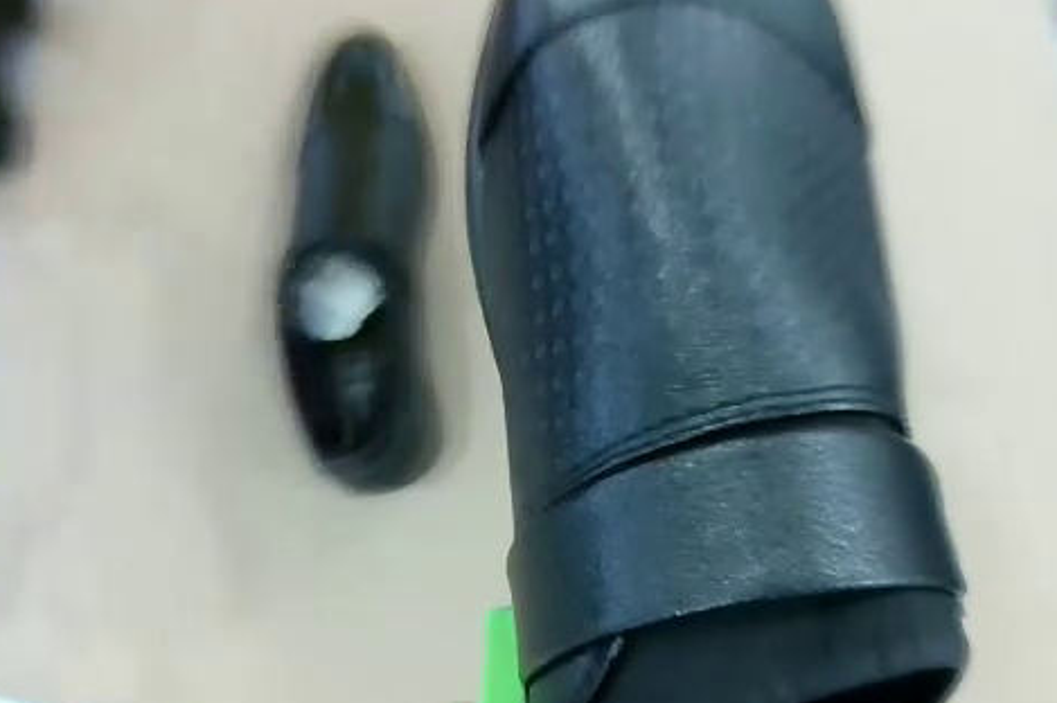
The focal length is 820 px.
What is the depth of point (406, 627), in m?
0.47
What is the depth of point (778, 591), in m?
0.09
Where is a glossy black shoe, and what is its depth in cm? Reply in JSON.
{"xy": [352, 323], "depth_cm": 39.4}
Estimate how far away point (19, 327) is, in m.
0.51
